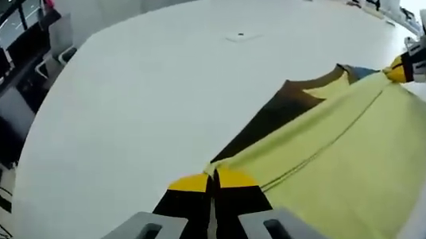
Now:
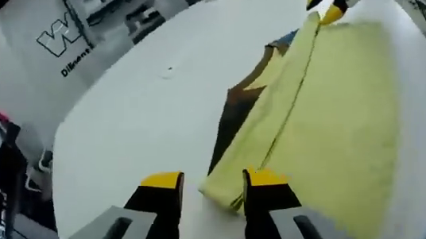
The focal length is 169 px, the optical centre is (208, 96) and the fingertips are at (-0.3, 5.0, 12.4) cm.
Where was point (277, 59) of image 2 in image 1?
[344, 83]
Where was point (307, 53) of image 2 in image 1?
[371, 97]
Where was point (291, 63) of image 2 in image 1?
[354, 96]
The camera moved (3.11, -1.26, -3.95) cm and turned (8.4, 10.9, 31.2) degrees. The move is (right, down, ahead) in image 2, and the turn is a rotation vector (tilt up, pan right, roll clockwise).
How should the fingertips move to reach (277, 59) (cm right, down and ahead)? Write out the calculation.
Same point in image 1: (344, 83)
Lens distortion: too large to triangulate
Estimated depth ≈ 24.4 cm
Right of the camera ≈ 10.9 cm
Down from the camera ≈ -5.9 cm
Offset = (right, down, depth) - fingertips = (10.9, -5.9, 24.4) - (-0.3, 5.0, 12.4) = (11.2, -10.9, 12.0) cm
Between the fingers? no
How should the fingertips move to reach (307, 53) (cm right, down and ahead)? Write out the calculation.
Same point in image 1: (371, 97)
Lens distortion: too large to triangulate
Estimated depth ≈ 21.8 cm
Right of the camera ≈ 15.1 cm
Down from the camera ≈ -6.5 cm
Offset = (right, down, depth) - fingertips = (15.1, -6.5, 21.8) - (-0.3, 5.0, 12.4) = (15.4, -11.5, 9.4) cm
Between the fingers? no
